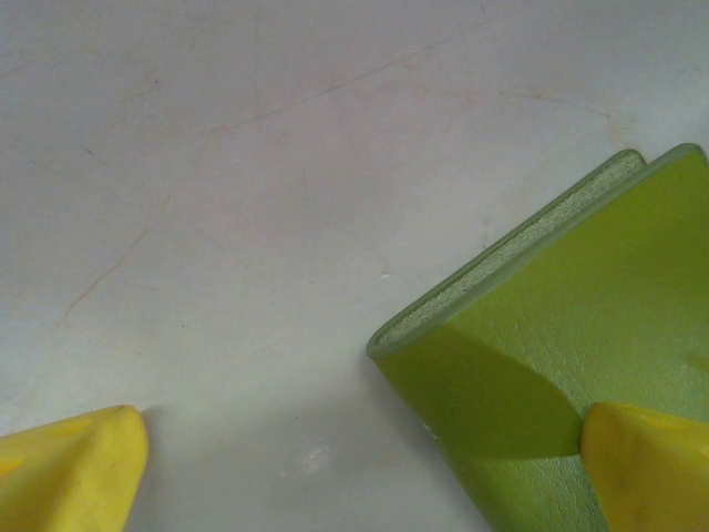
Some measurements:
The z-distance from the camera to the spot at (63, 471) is 7.1 centimetres.
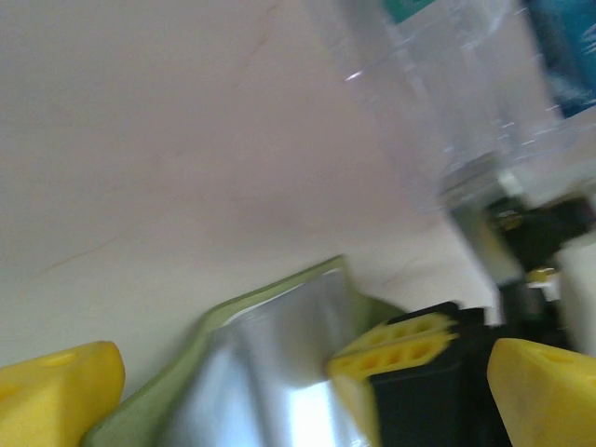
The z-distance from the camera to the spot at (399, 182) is 23.2 centimetres.
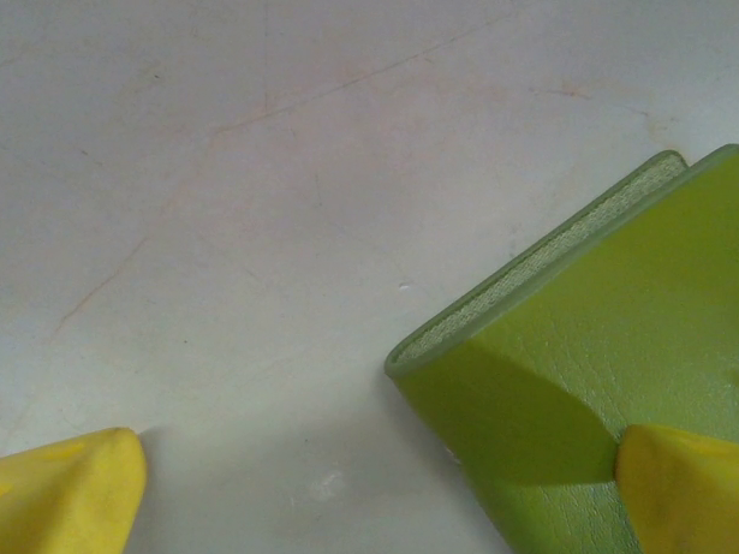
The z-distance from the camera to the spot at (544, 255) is 9.5 centimetres.
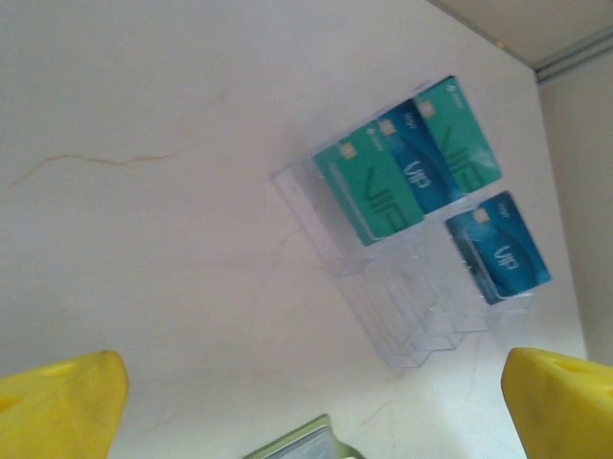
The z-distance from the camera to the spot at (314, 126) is 33.4 centimetres.
